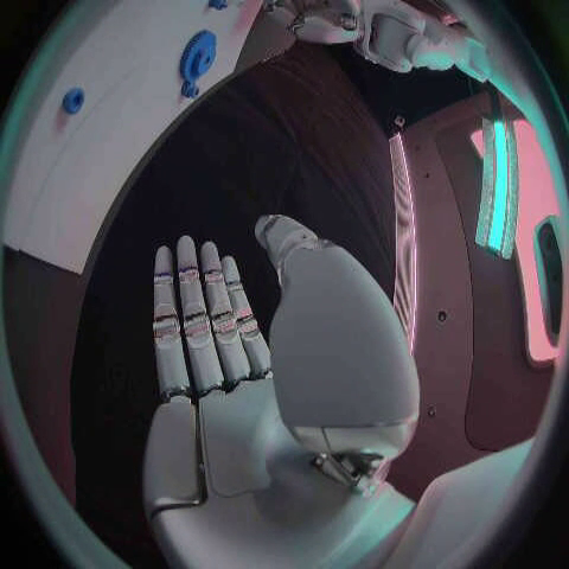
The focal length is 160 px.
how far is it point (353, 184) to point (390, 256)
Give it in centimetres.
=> 65.8 centimetres
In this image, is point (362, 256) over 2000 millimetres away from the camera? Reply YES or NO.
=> NO
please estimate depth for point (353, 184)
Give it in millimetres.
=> 1053 millimetres
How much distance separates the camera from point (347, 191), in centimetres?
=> 100.4 centimetres
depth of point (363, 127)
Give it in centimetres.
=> 129.1 centimetres
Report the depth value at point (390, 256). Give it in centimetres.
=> 127.6 centimetres
